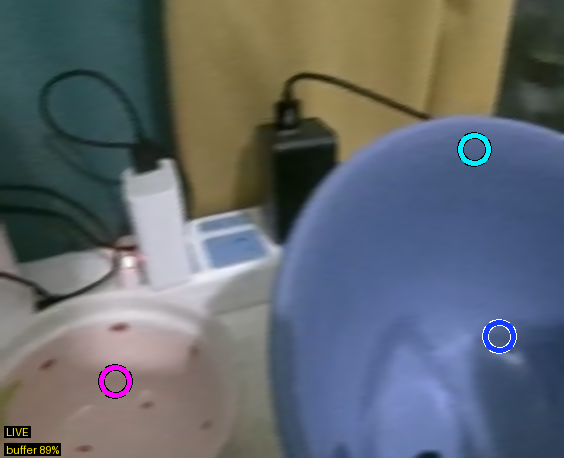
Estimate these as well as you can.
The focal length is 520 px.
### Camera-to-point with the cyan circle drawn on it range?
16.1 cm

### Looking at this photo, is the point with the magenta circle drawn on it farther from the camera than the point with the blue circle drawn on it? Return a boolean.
true

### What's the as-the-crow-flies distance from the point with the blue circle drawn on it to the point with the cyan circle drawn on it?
7.6 cm

